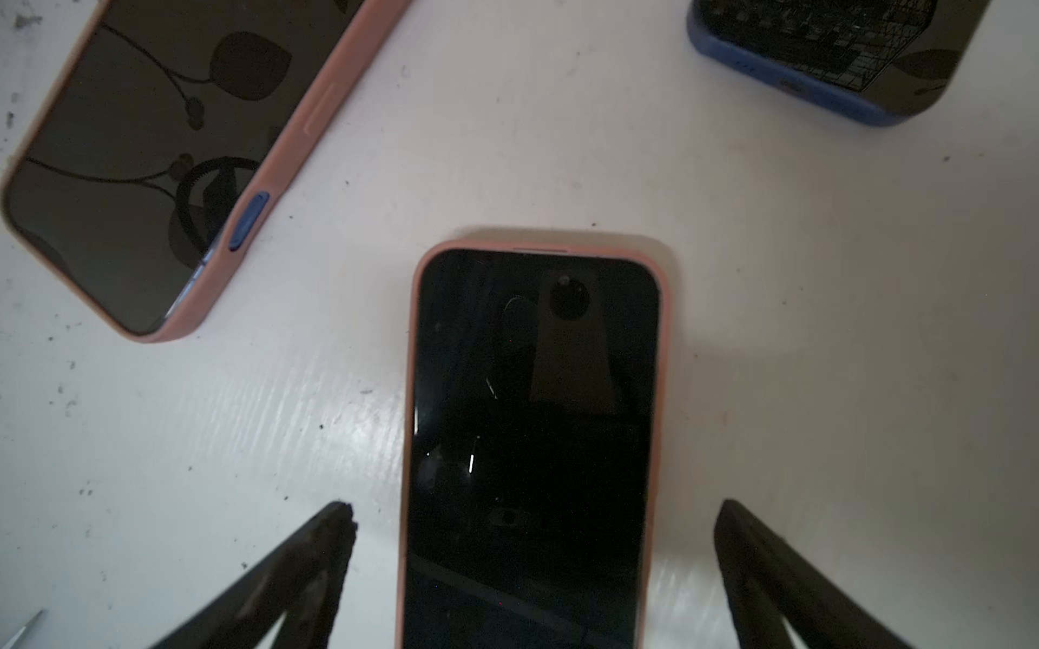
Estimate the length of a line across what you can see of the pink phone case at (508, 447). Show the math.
Physical size ~ 7.5 cm
Opposite edges: (404, 442), (660, 455)
Apparent size = sqrt((660 - 404)**2 + (455 - 442)**2) = 256 px
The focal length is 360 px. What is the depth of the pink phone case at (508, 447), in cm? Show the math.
Distance from the camera = focal length * physical size / apparent size = 360 * 7.5 / 256 = 10.5 cm
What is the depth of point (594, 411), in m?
0.10
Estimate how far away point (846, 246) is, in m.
0.11
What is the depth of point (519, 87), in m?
0.11
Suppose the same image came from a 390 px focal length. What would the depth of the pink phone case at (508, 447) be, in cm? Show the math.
Distance from the camera = focal length * physical size / apparent size = 390 * 7.5 / 256 = 11.4 cm
